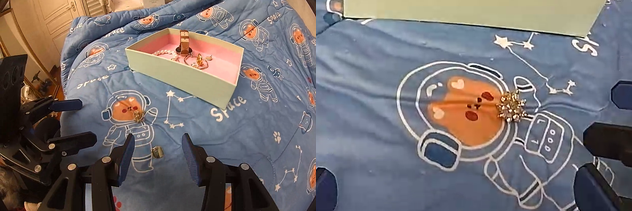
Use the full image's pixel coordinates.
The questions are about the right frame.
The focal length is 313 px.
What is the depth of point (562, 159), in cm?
15.9
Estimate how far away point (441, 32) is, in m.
0.21
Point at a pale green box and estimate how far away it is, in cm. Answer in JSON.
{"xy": [467, 2], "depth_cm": 20.9}
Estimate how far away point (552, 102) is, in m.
0.19
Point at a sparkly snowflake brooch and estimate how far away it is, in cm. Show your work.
Pixel: (512, 107)
Edge pixels: (507, 91), (515, 122)
Apparent span = √((515 - 507)² + (122 - 91)²) = 32 px
True span ≈ 1.9 cm
Depth = focal length · true span / apparent span = 313 · 1.9 / 32 = 18.6 cm
